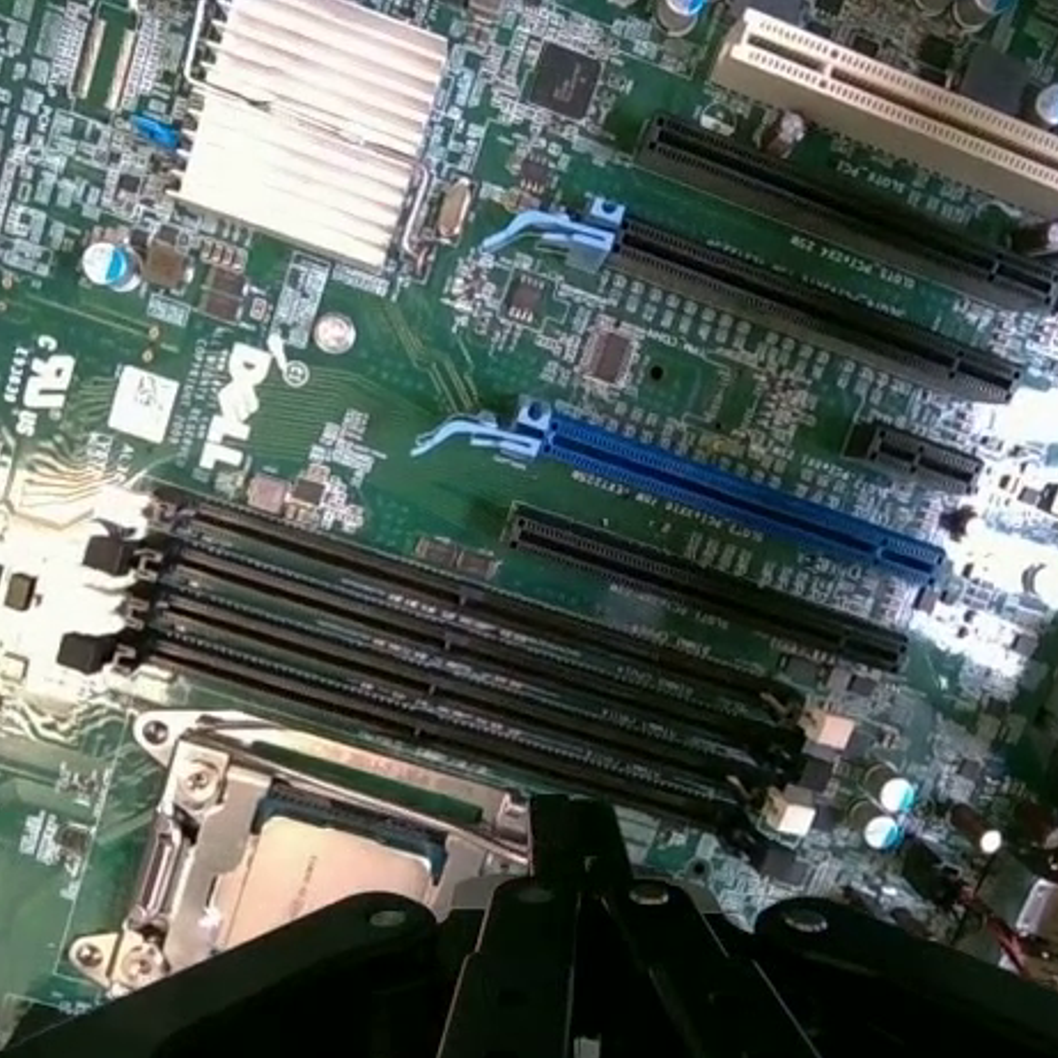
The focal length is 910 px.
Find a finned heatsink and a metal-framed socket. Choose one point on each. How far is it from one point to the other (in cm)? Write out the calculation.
Finned heatsink: pixel (317, 125), depth ≈ 16.7 cm
Metal-framed socket: pixel (205, 848), depth ≈ 19.2 cm
Difference across the image ≈ 14.6 cm
Depth difference = 19.2 − 16.7 = 2.5 cm
Total distance = √(difference across the image² + depth difference²) = √(14.6² + 2.5²) = 14.8 cm
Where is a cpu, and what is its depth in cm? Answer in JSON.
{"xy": [324, 870], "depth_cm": 19.4}
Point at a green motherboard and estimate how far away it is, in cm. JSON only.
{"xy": [366, 400], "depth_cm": 18.5}
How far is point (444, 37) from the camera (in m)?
0.174
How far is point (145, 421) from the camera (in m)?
0.183
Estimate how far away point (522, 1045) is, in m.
0.075
